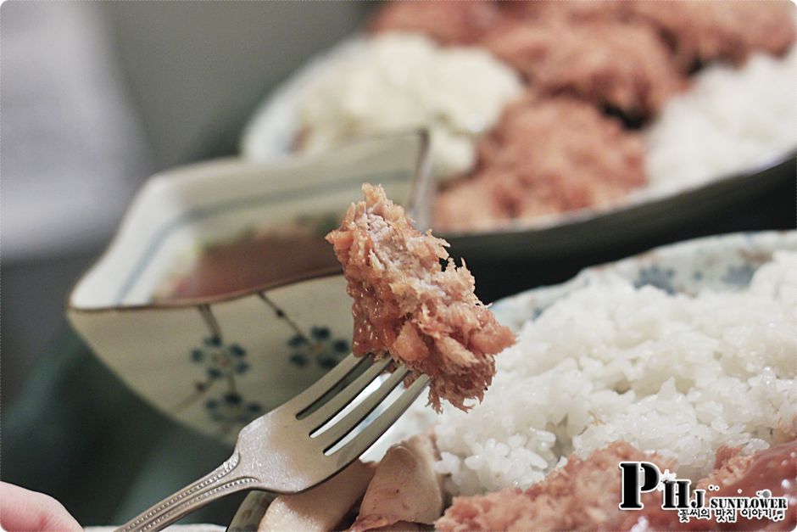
Comparing how far the floral patterned dish at pixel (245,323) and the fried pork cutlet piece at pixel (416,301) are from the camera, the farther is the floral patterned dish.
Comparing how far pixel (188,361) and pixel (476,215) are from the camera, the farther is pixel (476,215).
The estimated depth of pixel (362,288) from the camera is 9.6 in.
The distance of the fried pork cutlet piece at pixel (416,301) from the floral patterned dish at pixel (245,323) is about 3.0 in.
The actual distance between pixel (188,361) and pixel (794,282) is close to 6.2 in.
The distance between the lens and pixel (794,282) is 10.9 in.
